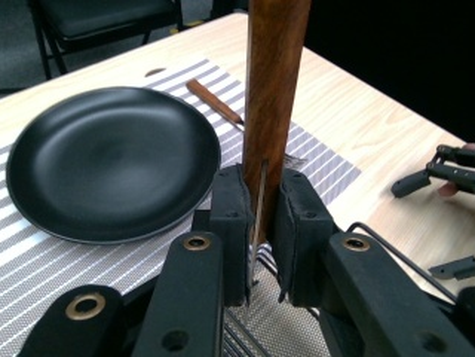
width of the plate = 206 mm.
the plate depth from viewpoint = 350 mm.
